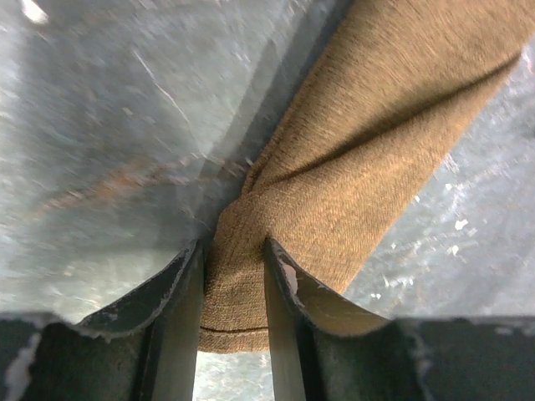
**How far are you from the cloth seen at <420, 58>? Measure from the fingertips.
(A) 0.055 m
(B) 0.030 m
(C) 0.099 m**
C

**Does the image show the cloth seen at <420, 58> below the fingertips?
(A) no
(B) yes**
A

